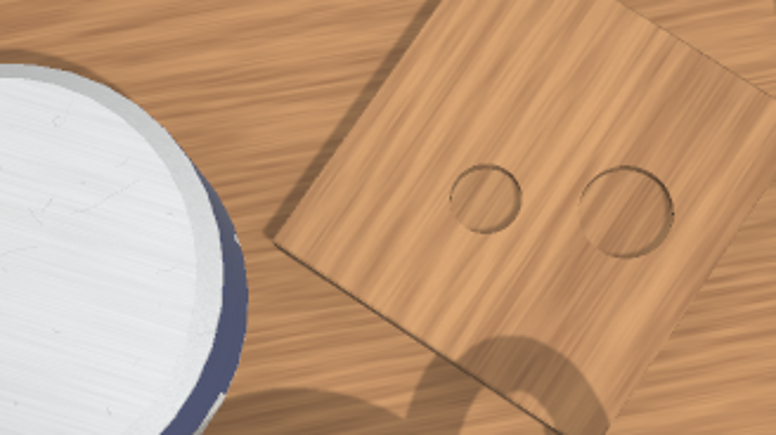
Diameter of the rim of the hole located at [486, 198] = 1.5 centimeters
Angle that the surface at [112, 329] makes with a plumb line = 90°
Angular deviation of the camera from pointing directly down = 14°
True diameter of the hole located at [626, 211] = 1.9 centimeters
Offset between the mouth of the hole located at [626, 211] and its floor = 0.4 centimeters
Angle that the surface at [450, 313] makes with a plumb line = 90°
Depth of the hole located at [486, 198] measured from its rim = 0.4 centimeters
